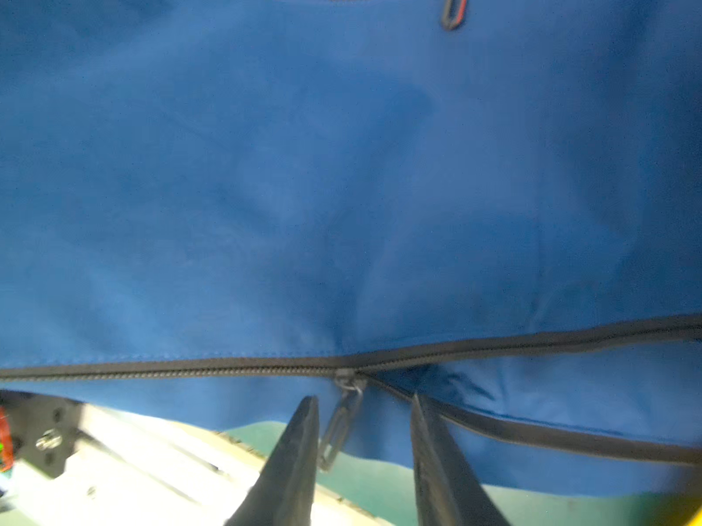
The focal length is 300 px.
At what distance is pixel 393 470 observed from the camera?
0.602 ft

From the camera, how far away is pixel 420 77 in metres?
0.114

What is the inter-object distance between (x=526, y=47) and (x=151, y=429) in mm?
311

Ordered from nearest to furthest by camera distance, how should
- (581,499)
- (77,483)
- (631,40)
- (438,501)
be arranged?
(438,501) → (631,40) → (581,499) → (77,483)

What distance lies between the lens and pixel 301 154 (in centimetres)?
12.2

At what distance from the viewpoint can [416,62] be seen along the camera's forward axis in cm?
11.3

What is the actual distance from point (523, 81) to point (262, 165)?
0.356 ft

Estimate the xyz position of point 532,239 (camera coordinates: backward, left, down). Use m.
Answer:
(-0.116, -0.073, -0.009)

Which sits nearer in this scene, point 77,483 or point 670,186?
point 670,186

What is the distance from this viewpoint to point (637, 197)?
0.355 feet

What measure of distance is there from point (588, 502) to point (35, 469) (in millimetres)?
369

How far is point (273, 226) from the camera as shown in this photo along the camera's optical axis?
0.123m

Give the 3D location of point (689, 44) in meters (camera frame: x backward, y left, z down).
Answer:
(-0.096, -0.119, -0.072)

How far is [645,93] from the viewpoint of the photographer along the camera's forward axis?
0.103m

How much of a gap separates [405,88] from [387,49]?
0.016 metres

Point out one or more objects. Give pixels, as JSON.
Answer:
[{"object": "zip", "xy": [209, 370]}, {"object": "slider", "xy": [345, 375]}]

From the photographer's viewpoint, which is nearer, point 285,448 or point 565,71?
point 285,448

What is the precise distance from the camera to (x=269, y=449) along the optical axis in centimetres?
20.4
